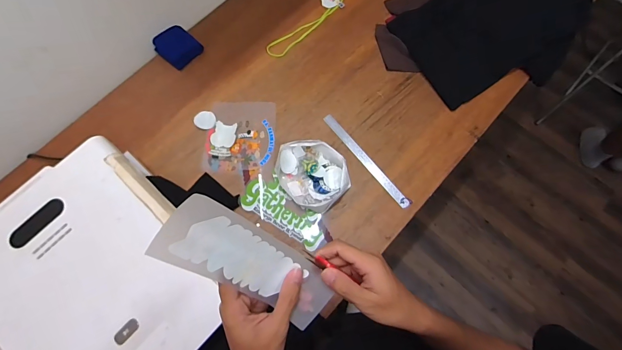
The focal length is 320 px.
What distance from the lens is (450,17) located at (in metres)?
0.97

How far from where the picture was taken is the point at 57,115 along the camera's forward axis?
3.056 feet

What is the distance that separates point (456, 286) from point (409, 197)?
91.5cm

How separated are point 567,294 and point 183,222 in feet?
6.27

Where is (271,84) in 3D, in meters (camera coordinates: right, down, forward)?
(-0.119, -0.272, 0.957)

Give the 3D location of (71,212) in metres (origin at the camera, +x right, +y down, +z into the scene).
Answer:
(-0.505, 0.079, 0.669)

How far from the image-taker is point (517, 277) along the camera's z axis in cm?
150.0

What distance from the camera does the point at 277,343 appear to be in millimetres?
321

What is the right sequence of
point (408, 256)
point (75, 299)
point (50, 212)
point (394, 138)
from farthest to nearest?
point (408, 256)
point (394, 138)
point (50, 212)
point (75, 299)

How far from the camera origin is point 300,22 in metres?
1.02

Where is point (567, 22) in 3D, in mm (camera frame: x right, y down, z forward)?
(781, -464, 968)

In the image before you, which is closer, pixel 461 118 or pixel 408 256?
pixel 461 118

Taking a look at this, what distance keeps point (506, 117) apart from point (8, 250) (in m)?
2.10

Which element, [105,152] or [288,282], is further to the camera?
[105,152]

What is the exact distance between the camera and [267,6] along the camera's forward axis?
104.2 centimetres

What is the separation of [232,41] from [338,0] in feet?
1.23

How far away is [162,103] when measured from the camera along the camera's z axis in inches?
37.70

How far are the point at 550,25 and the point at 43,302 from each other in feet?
4.85

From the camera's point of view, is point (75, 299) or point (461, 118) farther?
point (461, 118)

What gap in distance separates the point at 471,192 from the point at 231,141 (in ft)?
4.20

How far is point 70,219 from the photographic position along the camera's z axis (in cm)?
66.6

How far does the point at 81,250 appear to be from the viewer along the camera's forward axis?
2.088ft

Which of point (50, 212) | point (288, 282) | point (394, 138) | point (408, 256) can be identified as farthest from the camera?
point (408, 256)
